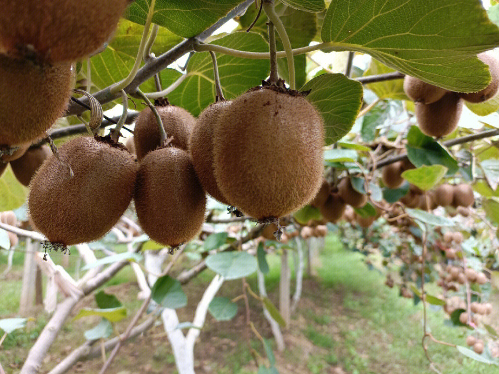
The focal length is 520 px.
Identify whichever of point (21, 32) and the brown fuzzy kiwi at (269, 152) lies farther from the camera.
[A] point (21, 32) [B] the brown fuzzy kiwi at (269, 152)
Answer: B
In three-dimensional space, how far apart are point (21, 32) and the brown fuzzy kiwi at (269, 152)?
[A] 20.3 cm [B] 12.2 cm [C] 7.3 cm [D] 33.9 cm
Answer: B
From the camera, how far is point (72, 161)?
[A] 19.2 cm [B] 29.0 cm [C] 43.9 cm [D] 12.7 cm
Answer: B
Can you tell how far point (16, 76) is from the camera?
[A] 21.4 cm [B] 41.2 cm
Answer: A
What's the range from the camera to point (156, 13)?
[A] 30.2 cm [B] 7.9 cm [C] 15.5 cm [D] 4.1 cm
Answer: A
